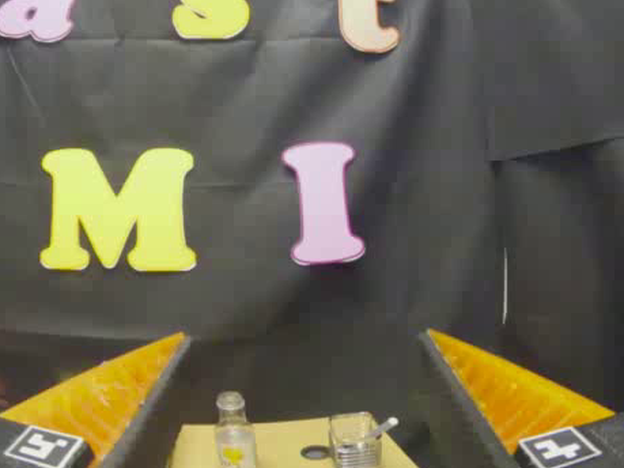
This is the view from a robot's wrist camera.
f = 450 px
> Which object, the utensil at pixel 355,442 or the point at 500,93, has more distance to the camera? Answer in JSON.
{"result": "point at 500,93"}
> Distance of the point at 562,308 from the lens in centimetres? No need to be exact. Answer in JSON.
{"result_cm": 88}
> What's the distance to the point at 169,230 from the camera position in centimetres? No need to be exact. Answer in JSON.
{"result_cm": 98}
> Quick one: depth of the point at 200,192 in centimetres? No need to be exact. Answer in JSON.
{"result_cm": 100}
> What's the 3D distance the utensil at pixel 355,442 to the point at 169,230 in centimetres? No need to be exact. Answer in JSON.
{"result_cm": 66}
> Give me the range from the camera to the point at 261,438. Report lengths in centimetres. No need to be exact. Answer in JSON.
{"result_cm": 89}
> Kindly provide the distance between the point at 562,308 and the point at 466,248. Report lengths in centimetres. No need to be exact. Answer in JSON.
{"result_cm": 31}
